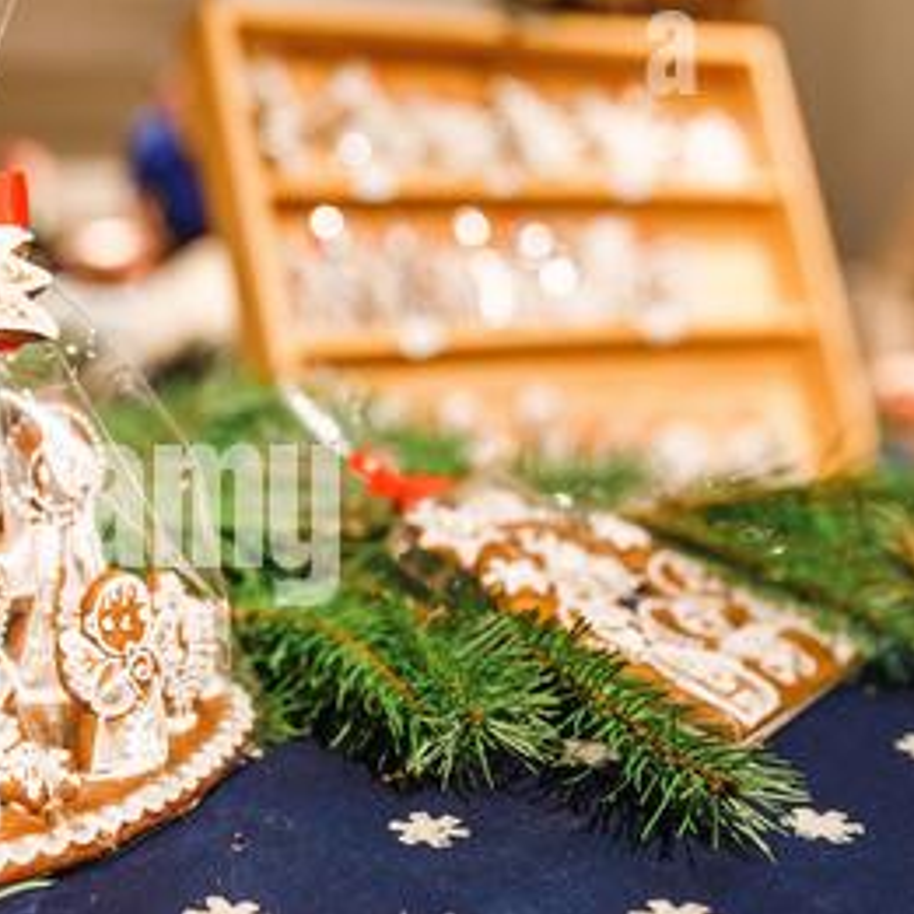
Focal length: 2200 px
The estimated length of the gingerbread angel at <47, 537> is 8.9 cm.
